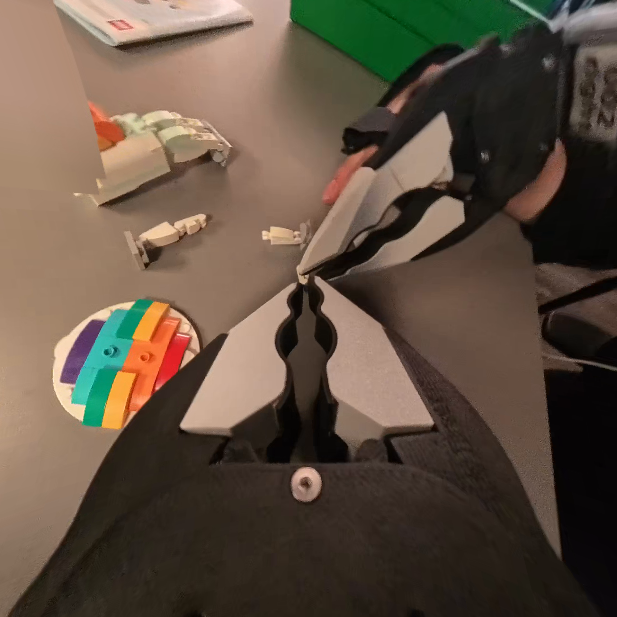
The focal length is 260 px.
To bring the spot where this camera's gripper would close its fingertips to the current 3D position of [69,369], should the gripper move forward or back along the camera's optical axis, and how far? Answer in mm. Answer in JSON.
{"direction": "back", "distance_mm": 33}

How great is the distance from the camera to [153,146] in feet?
0.503

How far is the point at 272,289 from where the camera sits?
173 millimetres

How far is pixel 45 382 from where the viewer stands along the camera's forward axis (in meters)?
0.122

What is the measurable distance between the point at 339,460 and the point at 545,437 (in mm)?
155

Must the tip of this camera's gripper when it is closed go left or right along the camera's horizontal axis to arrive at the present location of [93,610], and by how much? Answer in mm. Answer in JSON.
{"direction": "left", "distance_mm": 31}

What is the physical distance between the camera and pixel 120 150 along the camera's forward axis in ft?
0.475

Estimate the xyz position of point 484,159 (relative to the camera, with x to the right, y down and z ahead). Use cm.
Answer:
(9.3, -7.9, 13.7)

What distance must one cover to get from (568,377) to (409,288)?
264mm

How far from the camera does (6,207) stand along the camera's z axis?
14.9 centimetres

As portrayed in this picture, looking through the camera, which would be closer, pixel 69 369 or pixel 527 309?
pixel 69 369

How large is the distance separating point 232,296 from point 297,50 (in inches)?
12.91

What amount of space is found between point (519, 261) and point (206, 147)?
11.61 inches

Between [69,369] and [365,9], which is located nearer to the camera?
[69,369]

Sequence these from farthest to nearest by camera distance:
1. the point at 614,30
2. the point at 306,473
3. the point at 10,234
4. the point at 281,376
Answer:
1. the point at 10,234
2. the point at 614,30
3. the point at 281,376
4. the point at 306,473

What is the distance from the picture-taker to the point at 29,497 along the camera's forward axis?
106 mm

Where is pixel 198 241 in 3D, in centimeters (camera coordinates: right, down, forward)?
(-7.3, -4.5, 17.2)

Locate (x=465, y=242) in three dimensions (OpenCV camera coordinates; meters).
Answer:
(0.147, -0.062, 0.243)

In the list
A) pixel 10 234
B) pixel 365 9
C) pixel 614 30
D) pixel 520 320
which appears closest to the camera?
pixel 614 30

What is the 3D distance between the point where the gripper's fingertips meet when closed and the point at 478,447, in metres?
0.111

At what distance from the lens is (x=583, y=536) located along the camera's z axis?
0.196 meters

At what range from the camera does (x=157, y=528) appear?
0.044 metres

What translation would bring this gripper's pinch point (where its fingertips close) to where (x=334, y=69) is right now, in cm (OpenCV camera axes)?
(3.0, -26.9, 15.6)

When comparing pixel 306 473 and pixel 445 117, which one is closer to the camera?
pixel 306 473

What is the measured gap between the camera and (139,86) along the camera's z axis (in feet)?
0.704

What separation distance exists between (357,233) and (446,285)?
0.119 meters

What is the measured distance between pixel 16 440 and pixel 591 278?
2487mm
